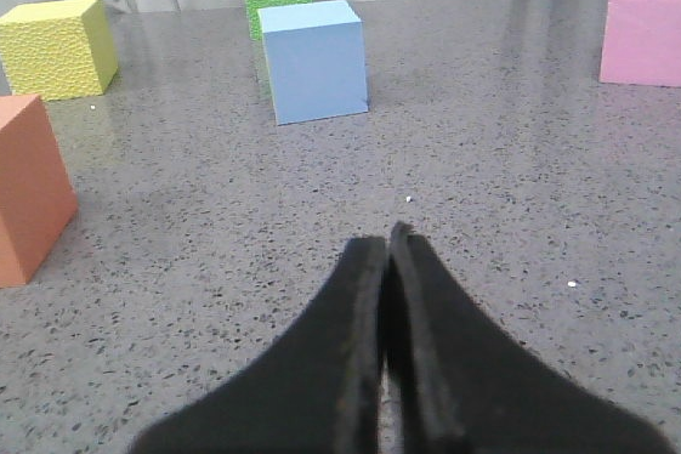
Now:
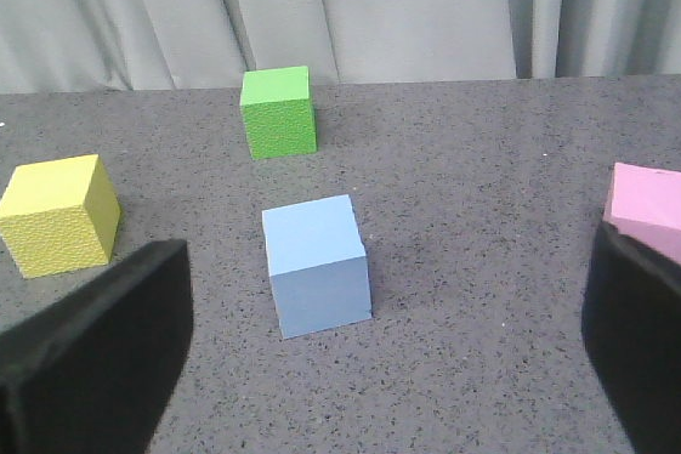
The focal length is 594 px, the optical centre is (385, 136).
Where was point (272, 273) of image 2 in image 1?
[266, 31]
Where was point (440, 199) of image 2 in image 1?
[439, 51]
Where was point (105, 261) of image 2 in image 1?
[99, 91]
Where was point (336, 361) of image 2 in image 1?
[331, 134]
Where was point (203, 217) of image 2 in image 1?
[200, 69]
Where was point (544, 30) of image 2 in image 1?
out of view
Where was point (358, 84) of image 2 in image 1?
[359, 2]
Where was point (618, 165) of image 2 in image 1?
out of view
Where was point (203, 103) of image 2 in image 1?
[206, 15]
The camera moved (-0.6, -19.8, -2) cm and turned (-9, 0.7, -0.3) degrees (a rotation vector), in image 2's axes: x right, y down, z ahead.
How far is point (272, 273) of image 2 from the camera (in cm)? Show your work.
In image 1: (266, 31)
Lens distortion: small
With the camera's turn undone = (266, 31) rotated by (9, -0.7, 0.3) degrees = (254, -70)
Parallax in y = -70 - 273 = -343 px
Pixels from centre = -70 - 136 = -206 px
Depth = (focal length * move down - pixels from centre * move ahead) / parallax = (594 * (-19.8) - (-206) * (-2)) / (-343) = (-11761.2 - 412) / (-343) = -12173.2 / (-343) = 35.5 cm
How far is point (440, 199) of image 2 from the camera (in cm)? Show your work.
In image 1: (439, 51)
Lens distortion: small
With the camera's turn undone = (439, 51) rotated by (9, -0.7, 0.3) degrees = (434, -47)
Parallax in y = -47 - 199 = -246 px
Pixels from centre = -47 - 136 = -183 px
Depth = (focal length * move down - pixels from centre * move ahead) / parallax = (594 * (-19.8) - (-183) * (-2)) / (-246) = (-11761.2 - 366) / (-246) = -12127.2 / (-246) = 49.3 cm
